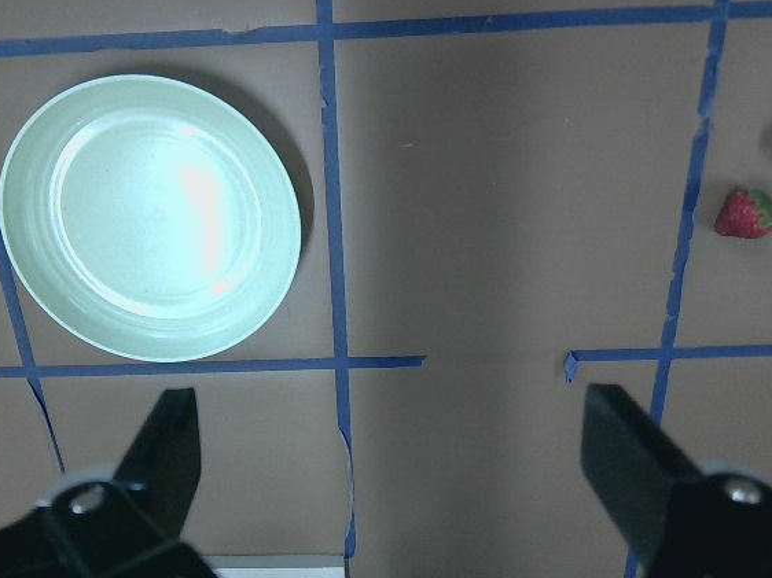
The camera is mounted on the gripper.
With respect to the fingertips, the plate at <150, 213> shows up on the left side of the frame.
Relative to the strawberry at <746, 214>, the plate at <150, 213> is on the left in the image.
